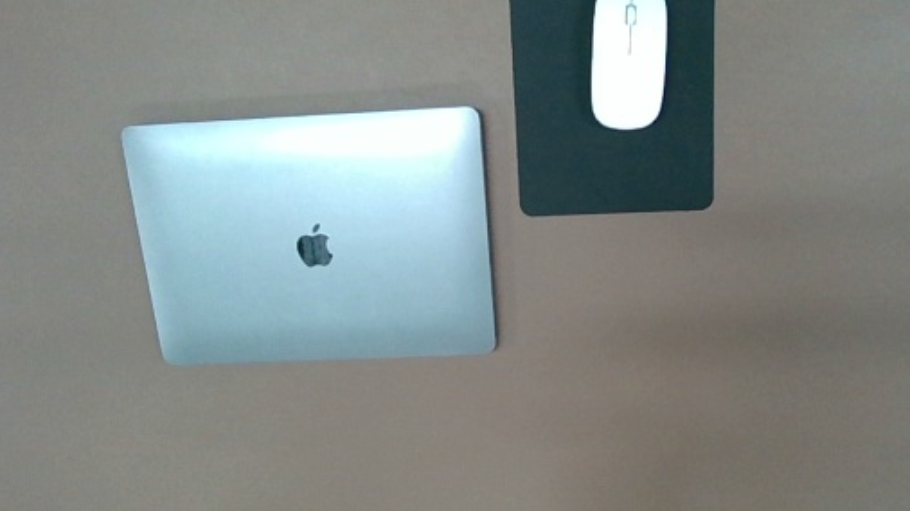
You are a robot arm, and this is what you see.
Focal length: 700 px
**If this photo were printed across a two-page spread, which page would the mouse be on, left or right?
(A) left
(B) right**
B

**If tape were laid horizontally from the left edge of the picture, which would it reach using less tape, the mouse or the silver laptop?
(A) the silver laptop
(B) the mouse**
A

**In the sentence 'the mouse is ___ than the silver laptop', which word makes the sentence true, smaller or bigger?
(A) bigger
(B) smaller**
B

